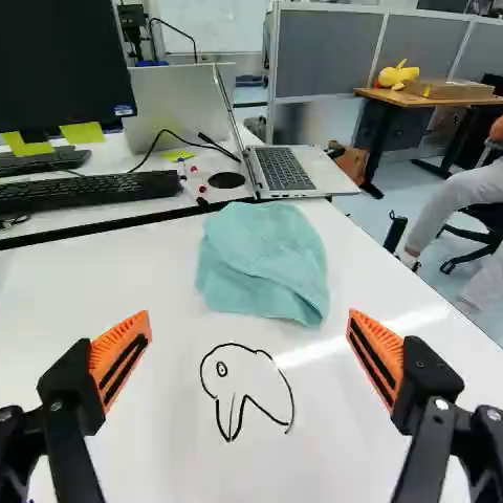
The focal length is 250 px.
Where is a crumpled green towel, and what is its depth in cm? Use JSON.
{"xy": [262, 263], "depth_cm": 34.7}
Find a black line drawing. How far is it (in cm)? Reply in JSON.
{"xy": [245, 398], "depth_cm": 24.8}
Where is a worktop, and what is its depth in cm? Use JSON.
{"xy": [132, 277], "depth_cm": 37.4}
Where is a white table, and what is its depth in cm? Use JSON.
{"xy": [111, 272], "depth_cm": 38.0}
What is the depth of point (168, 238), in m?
0.45
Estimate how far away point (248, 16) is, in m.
3.97
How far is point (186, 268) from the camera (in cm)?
38.8
